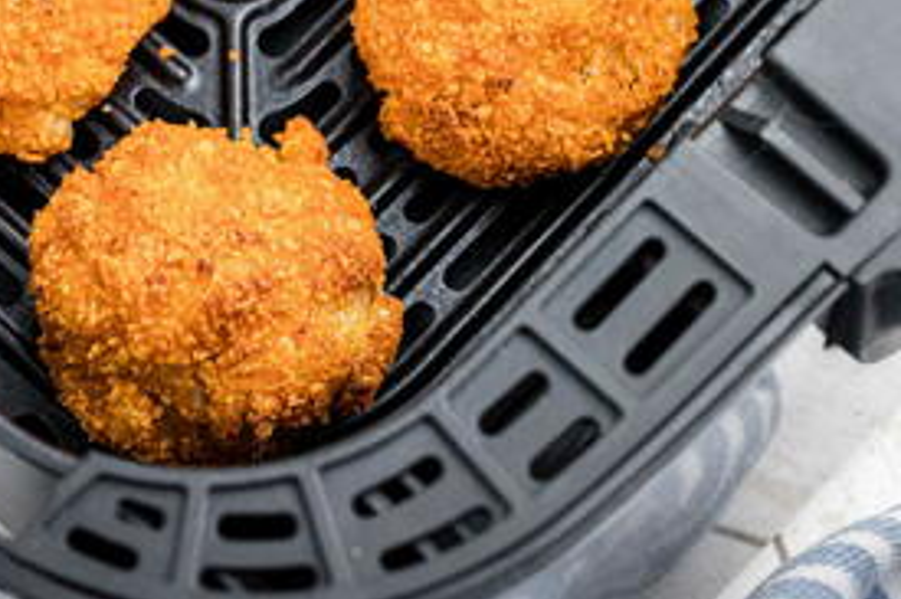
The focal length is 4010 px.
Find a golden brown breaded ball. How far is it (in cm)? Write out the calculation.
Location: (211, 292)
Edge pixels: (31, 279), (398, 306)
Apparent span = sqrt((398 - 31)^2 + (306 - 279)^2) = 368 px
Actual span ≈ 5.8 cm
Depth = focal length * actual span / apparent span = 4010 * 5.8 / 368 = 63.2 cm
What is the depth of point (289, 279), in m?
0.629
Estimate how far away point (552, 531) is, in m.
0.560
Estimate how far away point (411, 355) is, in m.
0.651
